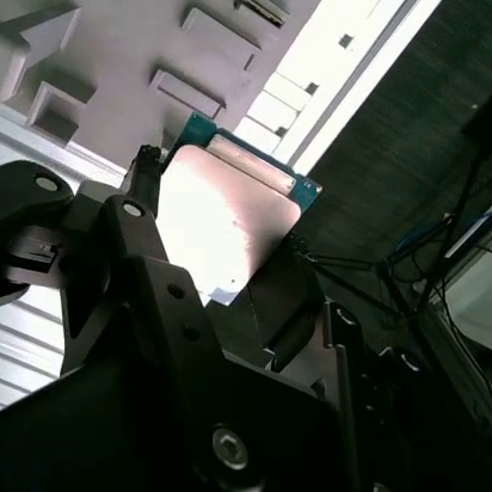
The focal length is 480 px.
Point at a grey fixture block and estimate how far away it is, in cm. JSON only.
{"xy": [201, 26], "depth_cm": 32.3}
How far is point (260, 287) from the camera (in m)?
0.15
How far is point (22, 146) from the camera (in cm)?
39.4
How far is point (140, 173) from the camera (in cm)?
13.2
